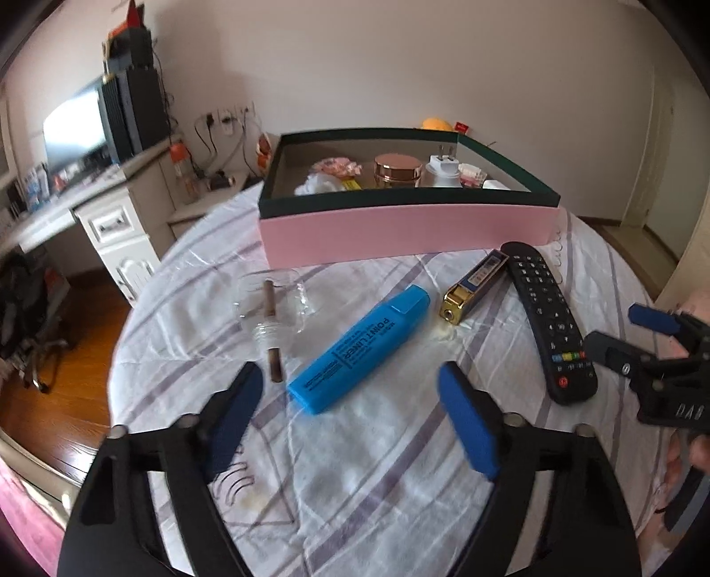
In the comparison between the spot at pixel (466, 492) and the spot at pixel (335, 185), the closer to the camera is the spot at pixel (466, 492).
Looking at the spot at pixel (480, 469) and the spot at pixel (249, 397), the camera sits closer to the spot at pixel (480, 469).
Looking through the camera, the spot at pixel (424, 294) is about 6.6 inches away.
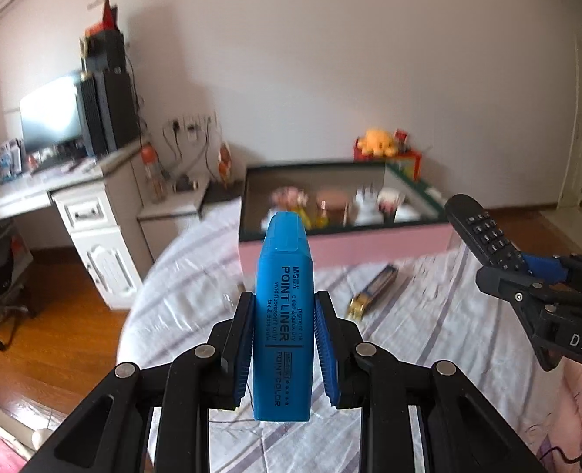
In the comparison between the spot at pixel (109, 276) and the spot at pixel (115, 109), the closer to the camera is the spot at pixel (115, 109).
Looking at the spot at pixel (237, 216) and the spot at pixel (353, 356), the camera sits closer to the spot at pixel (353, 356).
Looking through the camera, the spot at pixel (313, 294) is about 4.5 inches away.
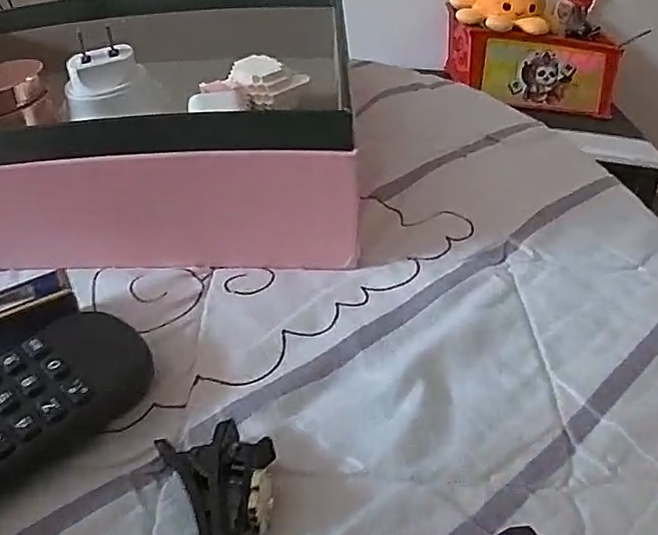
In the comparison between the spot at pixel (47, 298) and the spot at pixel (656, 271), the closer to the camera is the spot at pixel (47, 298).
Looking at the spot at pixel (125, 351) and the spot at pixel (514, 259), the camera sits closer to the spot at pixel (125, 351).
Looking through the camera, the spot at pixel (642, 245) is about 9.2 inches away.
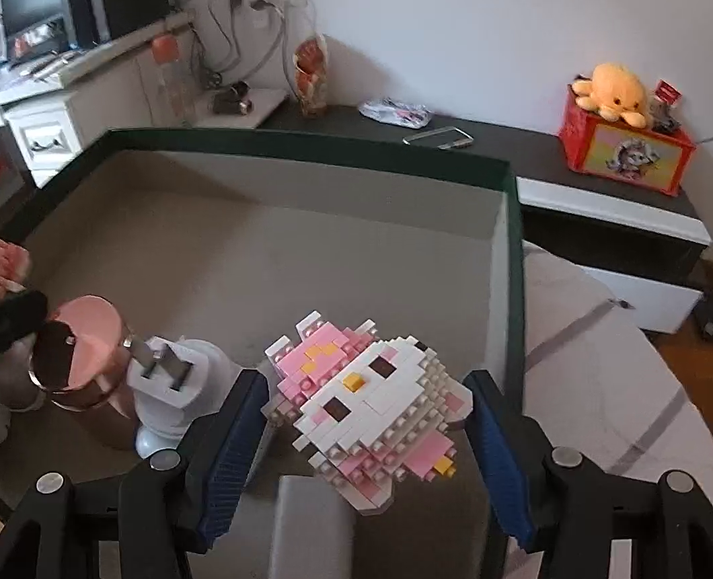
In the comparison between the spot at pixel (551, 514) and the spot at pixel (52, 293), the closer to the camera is the spot at pixel (551, 514).
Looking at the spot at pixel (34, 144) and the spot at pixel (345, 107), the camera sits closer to the spot at pixel (34, 144).
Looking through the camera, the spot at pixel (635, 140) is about 29.8 inches away.
